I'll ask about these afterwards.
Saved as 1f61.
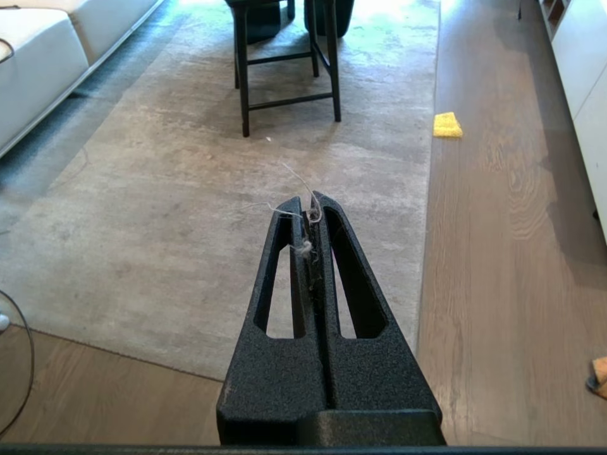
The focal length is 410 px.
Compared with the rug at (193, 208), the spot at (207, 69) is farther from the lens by 1.9 ft.
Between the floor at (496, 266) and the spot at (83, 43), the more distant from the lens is the spot at (83, 43).
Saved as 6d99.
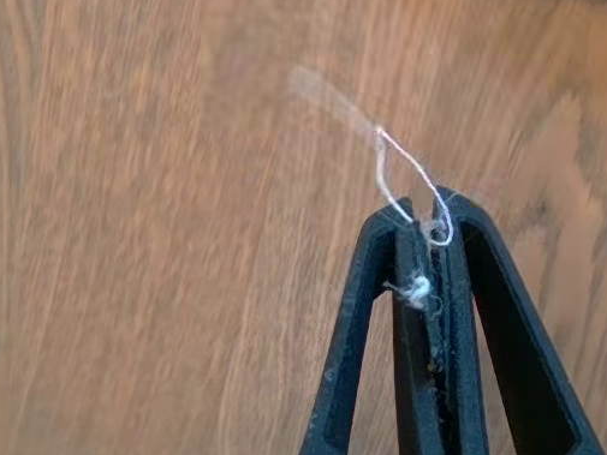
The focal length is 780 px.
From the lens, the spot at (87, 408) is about 1.6 ft away.
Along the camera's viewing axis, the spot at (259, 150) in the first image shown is 5.4 ft out.
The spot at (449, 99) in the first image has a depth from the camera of 6.1 ft.
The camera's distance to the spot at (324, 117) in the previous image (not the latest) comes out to 5.9 ft.
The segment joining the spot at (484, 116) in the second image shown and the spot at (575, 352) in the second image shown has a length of 0.6 ft.
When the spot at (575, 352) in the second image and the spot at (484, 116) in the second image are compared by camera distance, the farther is the spot at (575, 352) in the second image.
